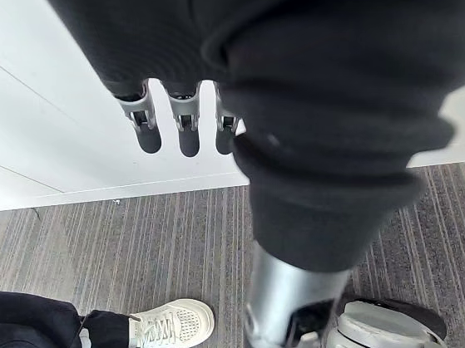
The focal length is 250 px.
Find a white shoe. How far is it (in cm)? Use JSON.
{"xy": [182, 323], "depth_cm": 59.2}
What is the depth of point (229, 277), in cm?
64.3
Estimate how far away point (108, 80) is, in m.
0.096
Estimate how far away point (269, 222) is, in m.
0.087
